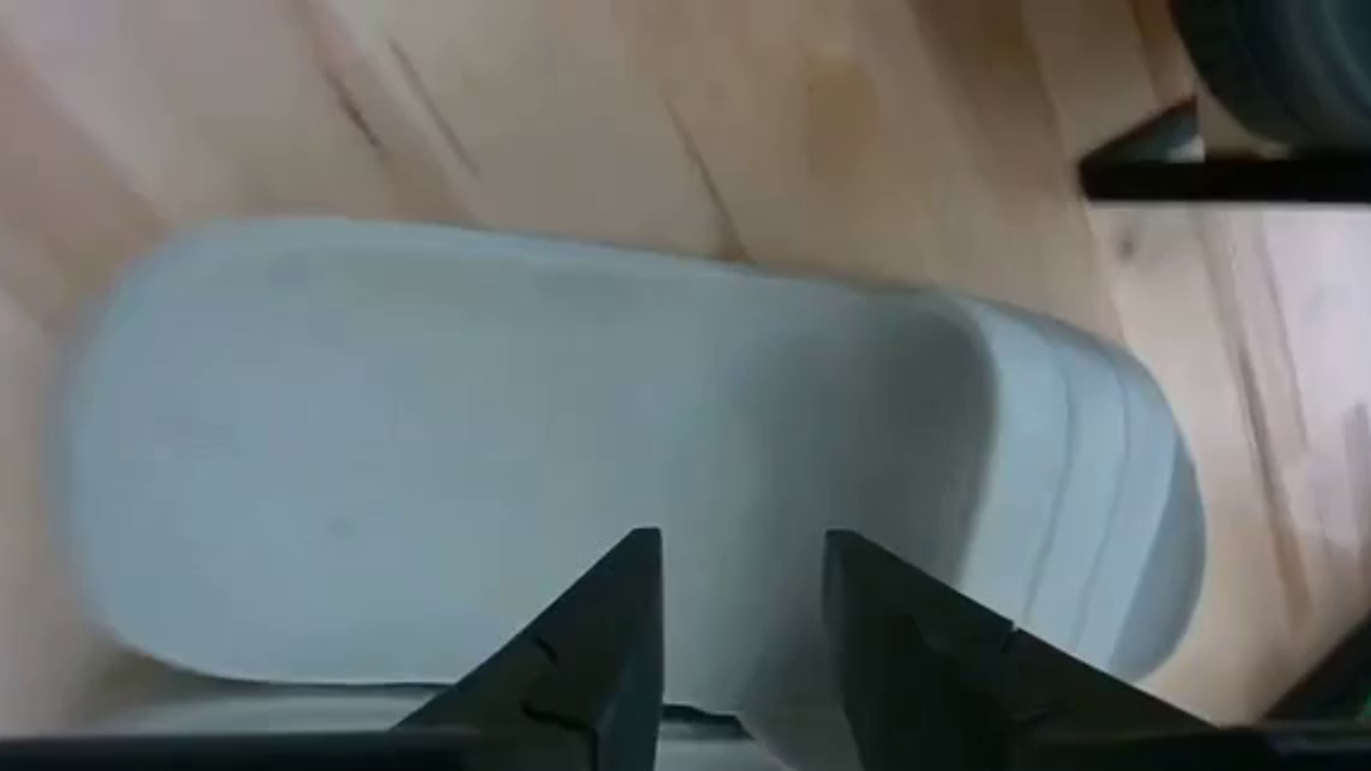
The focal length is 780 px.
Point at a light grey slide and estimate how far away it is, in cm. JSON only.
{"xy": [390, 409], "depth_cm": 13.7}
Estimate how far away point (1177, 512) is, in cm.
19.1
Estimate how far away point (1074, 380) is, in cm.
13.9
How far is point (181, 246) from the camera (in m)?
0.126
